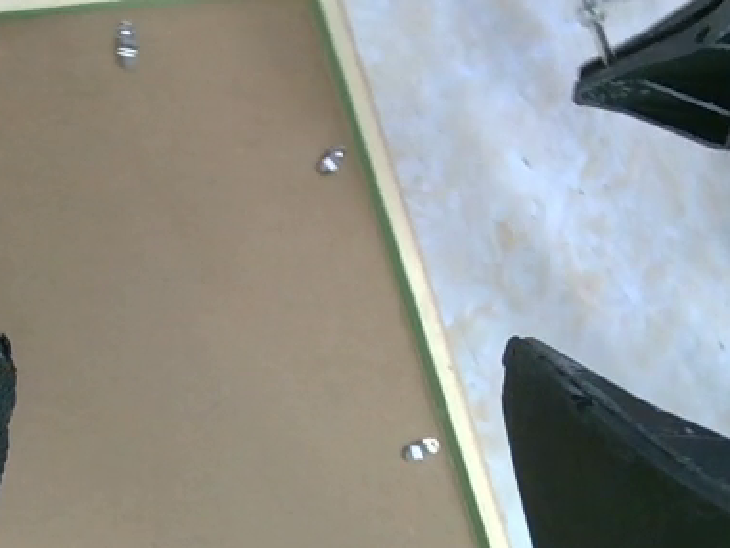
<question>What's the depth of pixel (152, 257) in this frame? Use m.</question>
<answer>0.384 m.</answer>
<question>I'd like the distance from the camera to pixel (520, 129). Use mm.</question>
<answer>565 mm.</answer>
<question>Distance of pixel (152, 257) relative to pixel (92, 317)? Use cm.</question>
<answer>4.1 cm.</answer>
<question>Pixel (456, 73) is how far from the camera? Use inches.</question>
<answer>21.1 in.</answer>
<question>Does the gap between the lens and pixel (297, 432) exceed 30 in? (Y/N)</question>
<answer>N.</answer>
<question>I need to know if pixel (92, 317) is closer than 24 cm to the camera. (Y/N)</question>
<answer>N.</answer>
